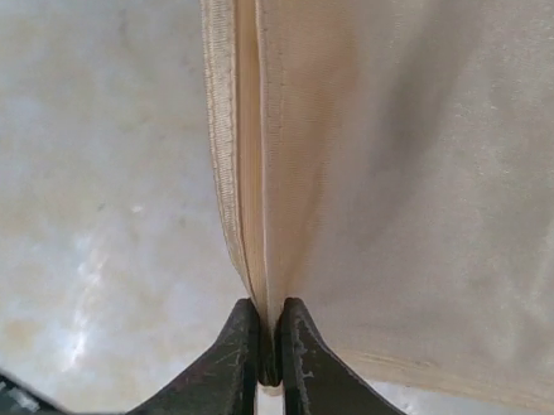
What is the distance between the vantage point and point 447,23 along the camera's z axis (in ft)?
0.438

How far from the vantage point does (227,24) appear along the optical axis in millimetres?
150

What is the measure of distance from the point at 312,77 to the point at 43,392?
0.609 ft

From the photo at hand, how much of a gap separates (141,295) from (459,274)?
0.111 metres

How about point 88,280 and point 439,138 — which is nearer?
point 439,138

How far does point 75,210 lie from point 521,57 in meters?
0.149

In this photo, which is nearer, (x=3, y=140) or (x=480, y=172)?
(x=480, y=172)

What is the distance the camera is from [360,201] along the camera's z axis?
15.7cm

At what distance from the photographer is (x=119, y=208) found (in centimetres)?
18.7

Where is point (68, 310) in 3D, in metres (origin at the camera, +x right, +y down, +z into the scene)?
(-0.082, 0.041, 0.213)

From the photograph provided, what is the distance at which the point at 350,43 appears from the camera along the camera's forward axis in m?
0.142

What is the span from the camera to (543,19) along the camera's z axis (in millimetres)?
126

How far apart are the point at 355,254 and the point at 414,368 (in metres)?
0.044

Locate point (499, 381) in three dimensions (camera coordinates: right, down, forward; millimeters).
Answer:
(68, 54, 163)

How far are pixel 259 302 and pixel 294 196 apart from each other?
3.7cm

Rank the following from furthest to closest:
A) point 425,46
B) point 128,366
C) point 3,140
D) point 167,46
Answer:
1. point 128,366
2. point 3,140
3. point 167,46
4. point 425,46

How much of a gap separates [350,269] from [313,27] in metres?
0.070

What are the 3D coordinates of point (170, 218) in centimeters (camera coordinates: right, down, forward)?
(-3.5, 0.4, 18.1)

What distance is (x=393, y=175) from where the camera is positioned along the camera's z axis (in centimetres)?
15.1

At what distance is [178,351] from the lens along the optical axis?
20.3 cm

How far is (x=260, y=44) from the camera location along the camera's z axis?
0.148m

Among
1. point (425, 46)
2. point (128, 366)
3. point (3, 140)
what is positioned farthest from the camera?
point (128, 366)

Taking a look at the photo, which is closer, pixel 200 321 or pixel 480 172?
pixel 480 172
